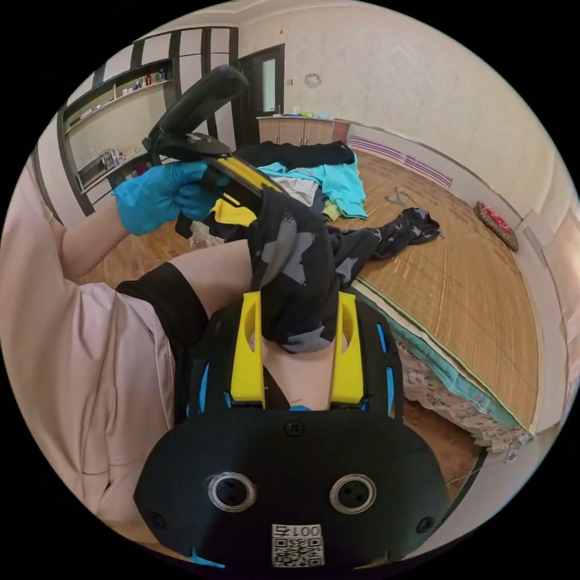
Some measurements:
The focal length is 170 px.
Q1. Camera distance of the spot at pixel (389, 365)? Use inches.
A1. About 2.6 in from the camera.

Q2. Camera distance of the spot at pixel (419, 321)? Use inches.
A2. About 12.0 in from the camera.

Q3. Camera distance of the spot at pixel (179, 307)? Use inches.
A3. About 9.5 in from the camera.

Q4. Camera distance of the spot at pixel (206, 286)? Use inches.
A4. About 11.6 in from the camera.

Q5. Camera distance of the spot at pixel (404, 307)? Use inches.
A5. About 12.8 in from the camera.

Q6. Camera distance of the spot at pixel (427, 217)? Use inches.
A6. About 19.8 in from the camera.

